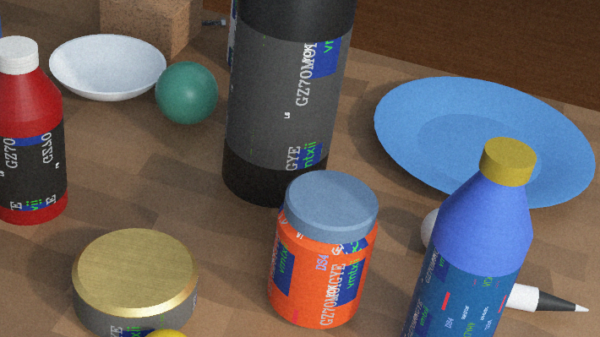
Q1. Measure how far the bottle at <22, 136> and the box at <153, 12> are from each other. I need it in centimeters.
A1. My estimate is 27.7 centimetres.

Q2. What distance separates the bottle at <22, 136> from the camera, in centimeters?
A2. Somewhere near 58.6 centimetres.

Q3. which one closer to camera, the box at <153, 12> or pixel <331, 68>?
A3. Pixel <331, 68> is closest.

